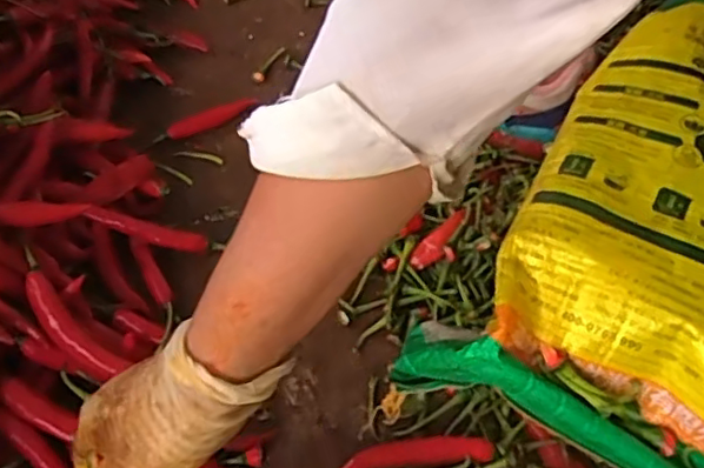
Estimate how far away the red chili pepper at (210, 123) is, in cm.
65.0
